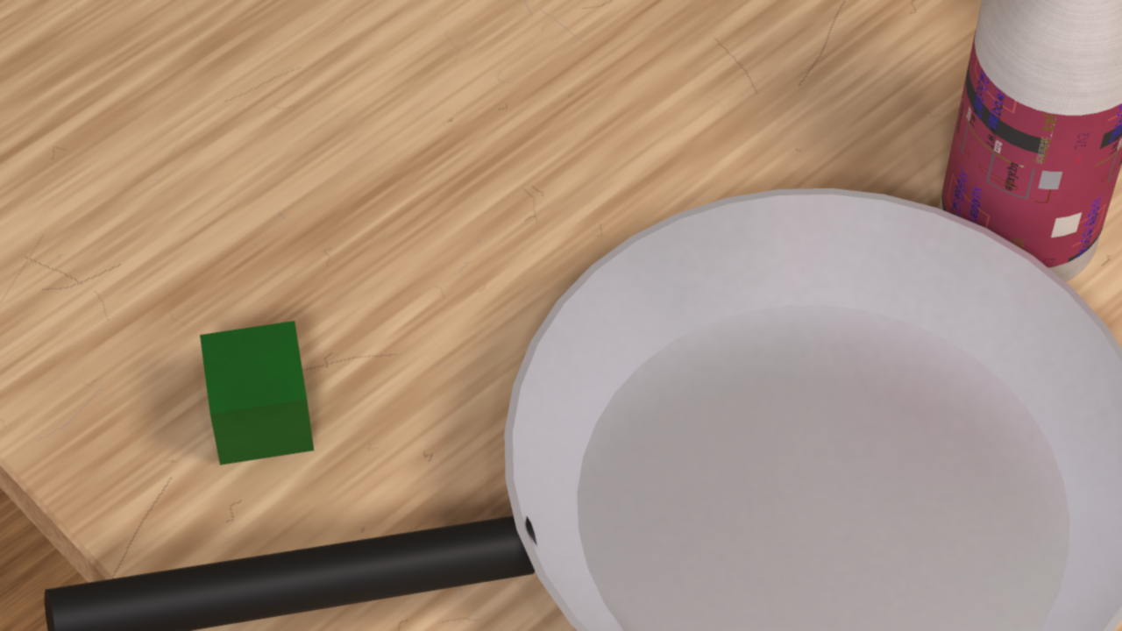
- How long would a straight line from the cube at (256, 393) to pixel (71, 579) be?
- Roughly 874mm.
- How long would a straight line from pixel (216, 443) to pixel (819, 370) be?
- Roughly 235mm.
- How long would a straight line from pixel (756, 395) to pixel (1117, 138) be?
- Roughly 169mm.
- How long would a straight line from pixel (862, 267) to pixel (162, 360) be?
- Roughly 279mm.
